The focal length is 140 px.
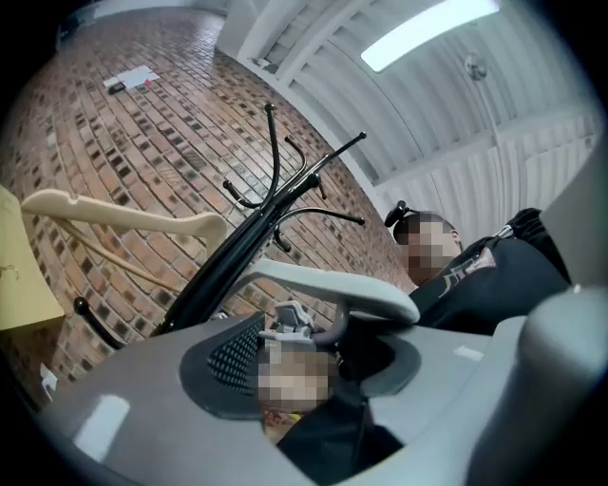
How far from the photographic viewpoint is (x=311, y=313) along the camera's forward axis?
2.022 feet

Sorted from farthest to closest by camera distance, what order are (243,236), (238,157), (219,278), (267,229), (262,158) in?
(262,158) → (238,157) → (267,229) → (243,236) → (219,278)

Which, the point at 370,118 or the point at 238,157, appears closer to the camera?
the point at 238,157

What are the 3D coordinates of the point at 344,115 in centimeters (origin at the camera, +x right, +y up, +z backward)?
(41.3, 129.0, -114.2)

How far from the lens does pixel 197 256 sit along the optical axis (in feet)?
1.310

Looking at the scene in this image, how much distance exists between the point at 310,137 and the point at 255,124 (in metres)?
0.441

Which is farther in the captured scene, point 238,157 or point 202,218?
point 238,157

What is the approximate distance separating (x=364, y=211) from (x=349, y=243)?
1.394 feet

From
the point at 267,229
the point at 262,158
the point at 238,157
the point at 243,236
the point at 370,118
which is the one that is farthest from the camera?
the point at 370,118

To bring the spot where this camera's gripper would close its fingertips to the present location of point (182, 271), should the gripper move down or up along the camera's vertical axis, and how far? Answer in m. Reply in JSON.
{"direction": "down", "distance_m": 0.039}

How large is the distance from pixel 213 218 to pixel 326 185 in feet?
2.649

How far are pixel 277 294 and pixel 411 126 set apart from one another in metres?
1.752

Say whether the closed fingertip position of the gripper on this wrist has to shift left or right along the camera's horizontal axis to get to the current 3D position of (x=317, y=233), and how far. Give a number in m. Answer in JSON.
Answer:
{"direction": "right", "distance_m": 0.067}

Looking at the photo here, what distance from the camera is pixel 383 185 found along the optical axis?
1373 millimetres

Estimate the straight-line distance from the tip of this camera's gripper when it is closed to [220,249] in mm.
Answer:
173

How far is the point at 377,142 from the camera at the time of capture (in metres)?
1.210

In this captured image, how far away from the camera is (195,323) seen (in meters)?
0.161

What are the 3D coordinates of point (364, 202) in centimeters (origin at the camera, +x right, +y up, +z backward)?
(53.5, 35.0, -118.5)

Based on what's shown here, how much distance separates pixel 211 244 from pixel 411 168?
1.698m

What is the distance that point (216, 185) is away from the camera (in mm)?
477

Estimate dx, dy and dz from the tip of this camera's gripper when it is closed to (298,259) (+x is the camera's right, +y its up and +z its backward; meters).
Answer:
(-0.030, -0.025, -0.530)

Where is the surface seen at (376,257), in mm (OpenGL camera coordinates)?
(610, -130, -1117)

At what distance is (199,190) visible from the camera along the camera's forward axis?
1.426 feet

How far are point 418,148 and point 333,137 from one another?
0.862 metres

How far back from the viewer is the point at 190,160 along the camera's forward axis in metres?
0.424

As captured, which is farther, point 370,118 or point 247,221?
point 370,118

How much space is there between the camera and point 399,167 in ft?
4.220
